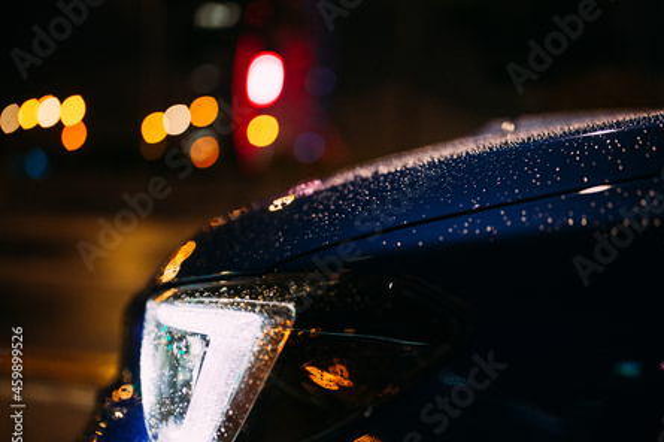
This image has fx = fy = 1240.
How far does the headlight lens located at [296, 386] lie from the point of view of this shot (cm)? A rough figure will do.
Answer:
I'd say 171 centimetres.
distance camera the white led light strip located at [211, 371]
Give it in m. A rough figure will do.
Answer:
The white led light strip located at [211, 371] sits about 1.78 metres away.
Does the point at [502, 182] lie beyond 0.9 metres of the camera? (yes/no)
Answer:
yes
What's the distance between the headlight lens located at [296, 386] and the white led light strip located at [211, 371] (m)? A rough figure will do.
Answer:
Best guess: 0.14 metres.
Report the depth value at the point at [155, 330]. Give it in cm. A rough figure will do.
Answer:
It's about 194 centimetres away.
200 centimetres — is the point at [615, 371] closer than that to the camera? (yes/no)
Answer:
yes
